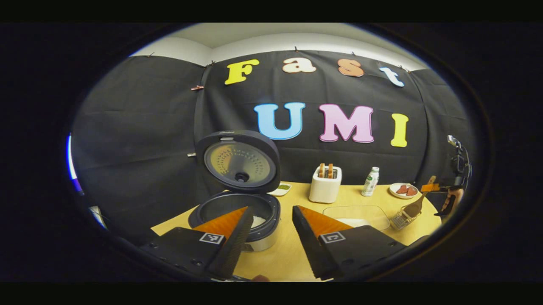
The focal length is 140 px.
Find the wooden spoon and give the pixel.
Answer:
(413,208)

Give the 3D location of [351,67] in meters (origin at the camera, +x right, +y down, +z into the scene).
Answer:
(0.523, -0.638, 0.595)

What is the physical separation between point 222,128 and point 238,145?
66.4 cm

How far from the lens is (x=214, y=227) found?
0.090 metres

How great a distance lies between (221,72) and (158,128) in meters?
0.688

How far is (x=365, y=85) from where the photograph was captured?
0.594 metres

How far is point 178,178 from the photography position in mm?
873

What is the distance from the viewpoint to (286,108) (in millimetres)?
796

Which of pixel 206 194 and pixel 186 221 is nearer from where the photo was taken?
pixel 186 221

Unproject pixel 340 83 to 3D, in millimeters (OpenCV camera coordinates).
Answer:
(432, -505, 665)

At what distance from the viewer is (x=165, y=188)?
763mm

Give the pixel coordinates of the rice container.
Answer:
[356, 214]

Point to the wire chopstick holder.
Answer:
(400, 219)

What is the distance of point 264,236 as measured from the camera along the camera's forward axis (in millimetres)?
241

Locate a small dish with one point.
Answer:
[282,188]

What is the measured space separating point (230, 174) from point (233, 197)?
0.085 metres

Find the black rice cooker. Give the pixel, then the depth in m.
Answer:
[242, 164], 0.376 m

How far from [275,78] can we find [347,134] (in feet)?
2.007

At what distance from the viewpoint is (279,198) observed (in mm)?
648

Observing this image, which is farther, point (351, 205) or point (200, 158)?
point (351, 205)

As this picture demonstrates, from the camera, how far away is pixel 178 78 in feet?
2.363

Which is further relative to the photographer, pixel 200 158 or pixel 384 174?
pixel 384 174
